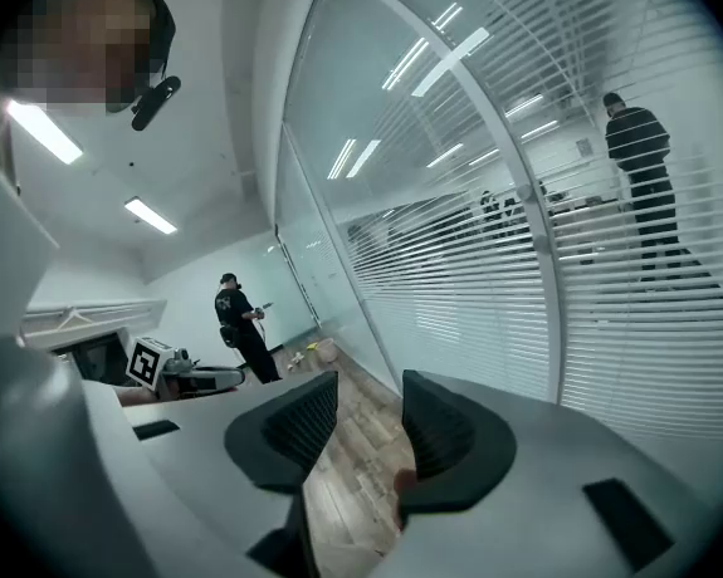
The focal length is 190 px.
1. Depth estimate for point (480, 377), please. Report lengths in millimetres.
~650 mm.
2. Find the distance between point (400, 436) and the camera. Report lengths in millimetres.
~1210 mm.
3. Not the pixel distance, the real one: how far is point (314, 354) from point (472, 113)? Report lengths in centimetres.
~337.7 cm.
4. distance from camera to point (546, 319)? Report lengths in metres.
~0.358 m.
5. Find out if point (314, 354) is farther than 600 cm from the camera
No.
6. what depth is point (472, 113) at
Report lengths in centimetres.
~29.5 cm.
